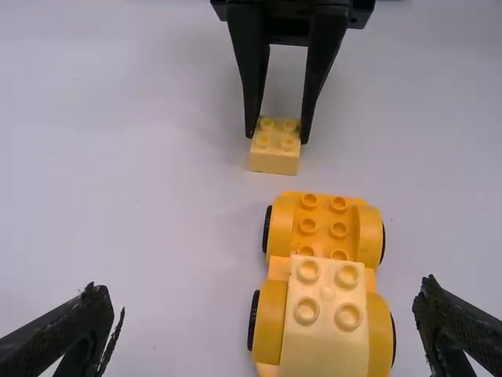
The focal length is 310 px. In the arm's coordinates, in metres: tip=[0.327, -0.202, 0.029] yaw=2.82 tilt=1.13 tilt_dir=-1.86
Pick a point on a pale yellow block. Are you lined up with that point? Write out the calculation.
Pale yellow block: at (325, 321)
Spot straight below the gripper: (265, 333)
Offset right in the picture ≈ 0.023 m
Offset up in the picture ≈ 0.003 m
Picture right, in the arm's axes = (cos(yaw), sin(yaw)) = (cos(2.82), sin(2.82)) = (-0.949, 0.316)
Picture up, in the arm's axes = (-sin(yaw), cos(yaw)) = (-0.316, -0.949)
Move = offset right × picture right + offset up × picture up = 0.023 × (-0.949, 0.316) + 0.003 × (-0.316, -0.949) = (-0.023, 0.004) m
Target = tip + move = (0.327, -0.202) + (-0.023, 0.004) = (0.304, -0.198) m
Length of the move = √((-0.023)² + 0.004²) = 0.023 m
Lined up (within 0.02 m)? 0.023 ≥ 0.02, so no
